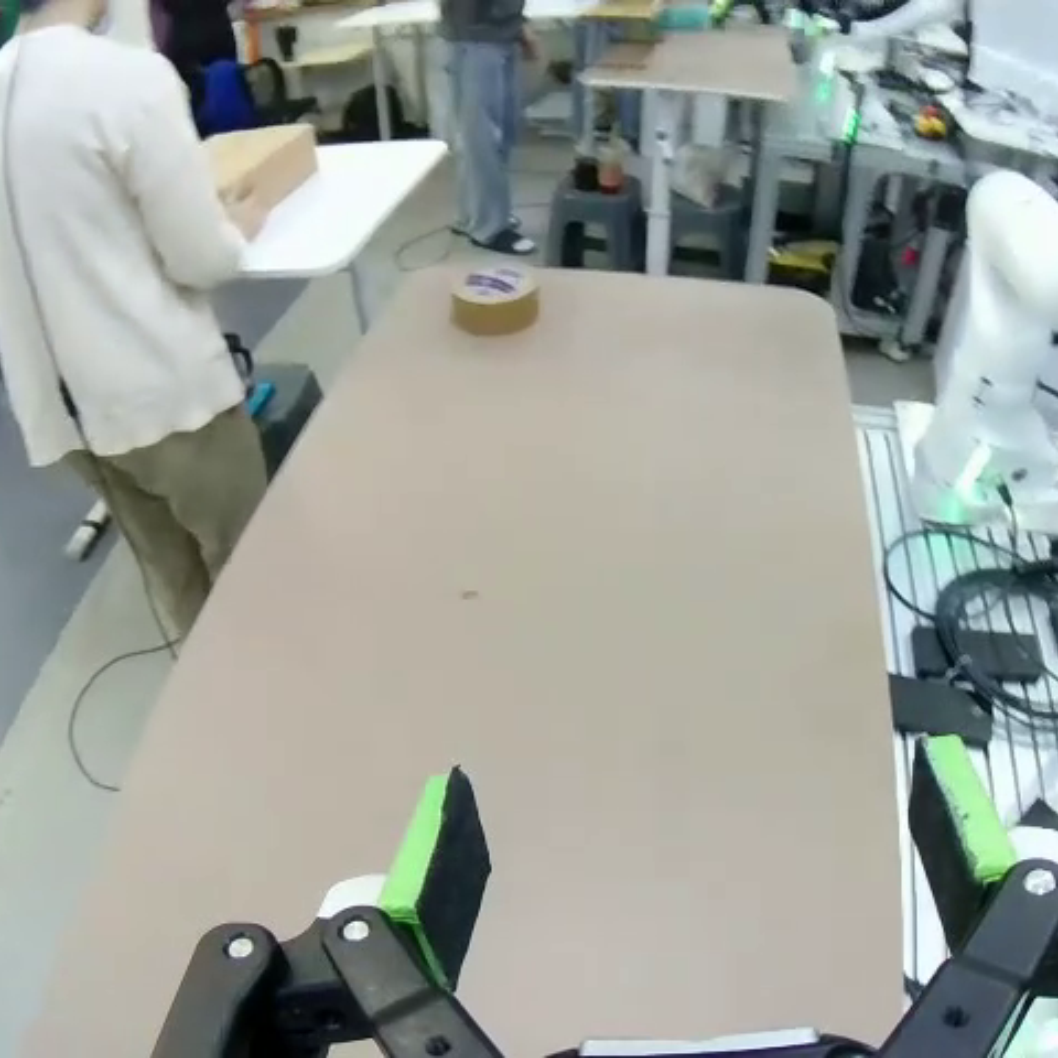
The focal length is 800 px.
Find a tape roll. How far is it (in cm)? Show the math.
Pixel: (494, 298)
Opposite edges: (452, 301), (538, 301)
Size in the image = 538 - 452 = 86 px
True size ≈ 10.7 cm
Depth = focal length * true size / size in the image = 800 * 10.7 / 86 = 99.5 cm
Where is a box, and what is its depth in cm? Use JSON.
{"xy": [258, 164], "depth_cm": 121.2}
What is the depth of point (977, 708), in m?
0.754
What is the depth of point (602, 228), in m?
2.665
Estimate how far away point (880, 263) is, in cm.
248.2
